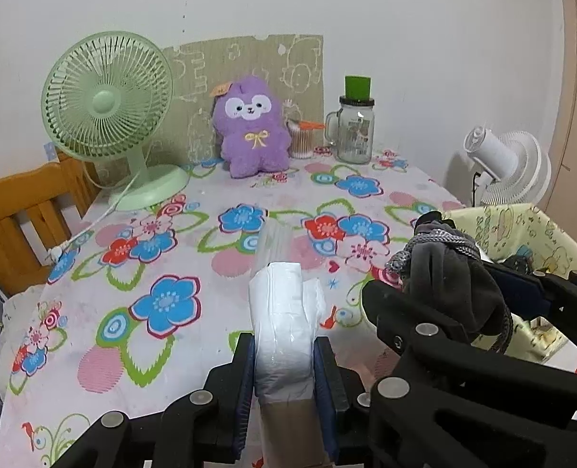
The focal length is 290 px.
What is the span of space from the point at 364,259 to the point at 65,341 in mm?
373

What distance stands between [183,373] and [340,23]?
28.71 inches

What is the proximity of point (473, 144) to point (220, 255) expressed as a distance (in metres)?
0.72

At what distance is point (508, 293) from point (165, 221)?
0.45 metres

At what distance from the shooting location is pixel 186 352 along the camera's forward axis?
0.25 meters

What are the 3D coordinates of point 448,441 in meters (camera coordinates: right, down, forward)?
(0.030, 0.037, 0.038)

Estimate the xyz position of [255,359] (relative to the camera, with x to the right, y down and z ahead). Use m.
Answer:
(-0.012, 0.048, 0.104)

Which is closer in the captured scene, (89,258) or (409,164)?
(89,258)

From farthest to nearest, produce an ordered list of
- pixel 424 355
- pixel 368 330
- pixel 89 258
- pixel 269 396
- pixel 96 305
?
pixel 89 258
pixel 96 305
pixel 368 330
pixel 269 396
pixel 424 355

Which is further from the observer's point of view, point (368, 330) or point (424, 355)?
point (368, 330)

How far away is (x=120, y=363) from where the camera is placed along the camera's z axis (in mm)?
231

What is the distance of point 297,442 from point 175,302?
0.827ft

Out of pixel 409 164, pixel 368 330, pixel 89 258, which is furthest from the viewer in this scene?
pixel 409 164

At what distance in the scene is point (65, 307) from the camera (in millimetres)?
288

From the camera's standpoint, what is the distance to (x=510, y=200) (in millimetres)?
635

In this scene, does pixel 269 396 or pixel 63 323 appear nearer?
pixel 269 396

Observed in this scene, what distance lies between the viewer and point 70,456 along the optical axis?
0.04 m

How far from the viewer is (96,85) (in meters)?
0.32

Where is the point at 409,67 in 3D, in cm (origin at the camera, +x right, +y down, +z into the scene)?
(31.7, -44.9, 63.7)

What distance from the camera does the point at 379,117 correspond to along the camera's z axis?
0.70 metres

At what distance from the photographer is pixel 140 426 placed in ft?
0.20

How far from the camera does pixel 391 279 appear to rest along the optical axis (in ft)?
1.04

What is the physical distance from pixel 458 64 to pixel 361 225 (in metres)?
0.67
